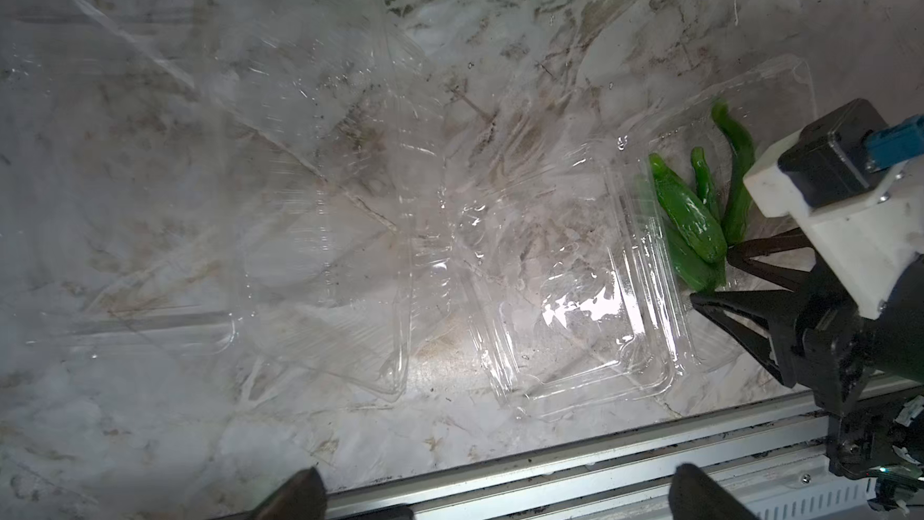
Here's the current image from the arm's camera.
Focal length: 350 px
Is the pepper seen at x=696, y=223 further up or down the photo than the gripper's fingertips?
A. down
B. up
B.
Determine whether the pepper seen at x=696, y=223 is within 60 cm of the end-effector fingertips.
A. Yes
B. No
A.
